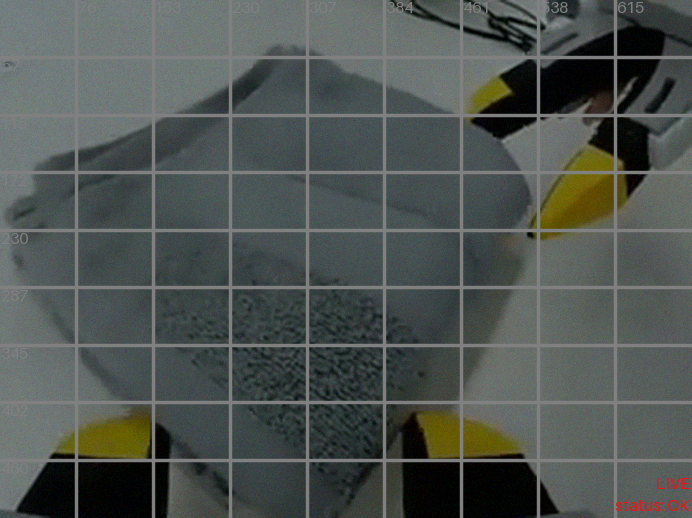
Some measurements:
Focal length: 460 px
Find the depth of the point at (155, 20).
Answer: 0.376 m
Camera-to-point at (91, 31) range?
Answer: 0.343 m
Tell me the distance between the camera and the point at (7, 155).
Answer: 0.209 m
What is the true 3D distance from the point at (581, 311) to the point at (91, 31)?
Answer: 0.457 m
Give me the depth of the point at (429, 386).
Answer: 0.171 m
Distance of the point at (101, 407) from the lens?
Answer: 0.137 m
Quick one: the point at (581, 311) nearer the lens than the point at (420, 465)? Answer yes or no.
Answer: No
